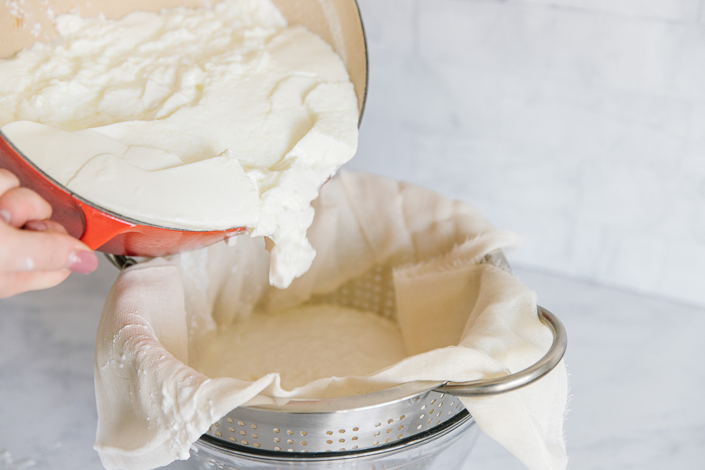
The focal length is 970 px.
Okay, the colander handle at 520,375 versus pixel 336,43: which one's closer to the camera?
the colander handle at 520,375
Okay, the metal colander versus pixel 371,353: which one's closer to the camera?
the metal colander
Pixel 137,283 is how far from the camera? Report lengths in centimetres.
63.6 centimeters
